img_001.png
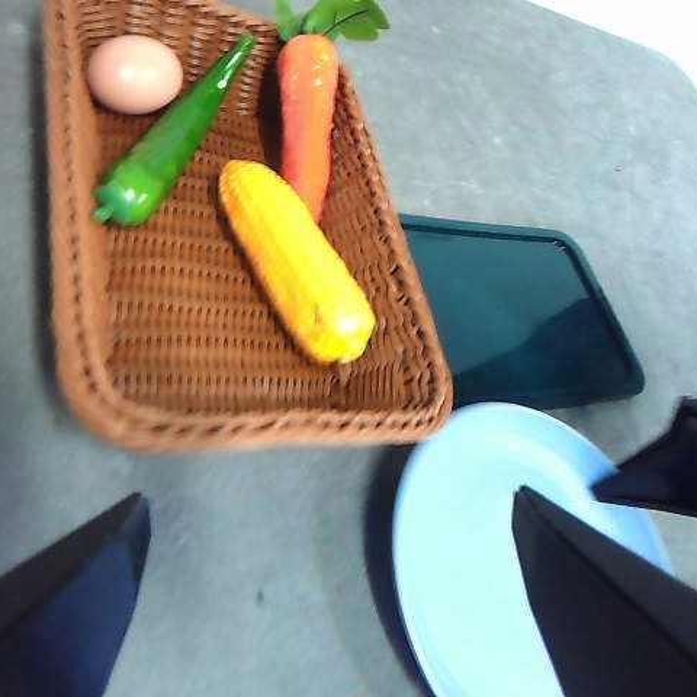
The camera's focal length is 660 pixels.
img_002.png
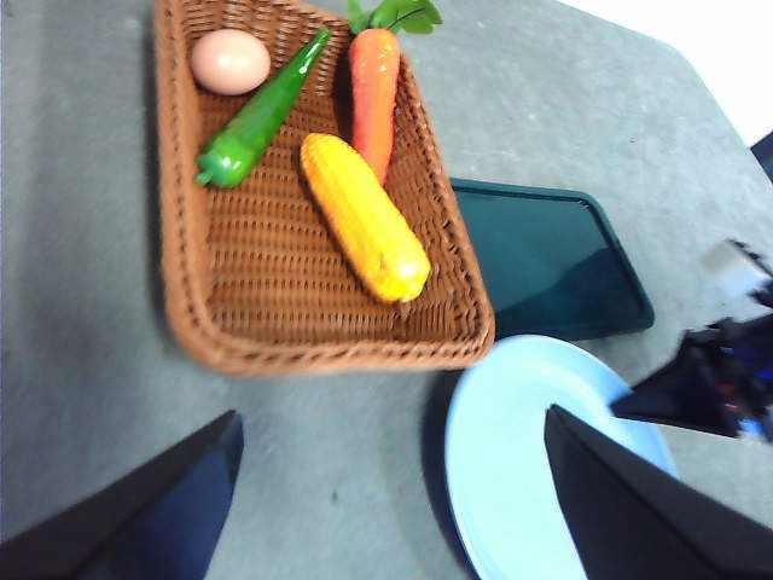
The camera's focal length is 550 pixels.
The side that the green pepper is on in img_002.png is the left.
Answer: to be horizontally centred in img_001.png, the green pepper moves right.
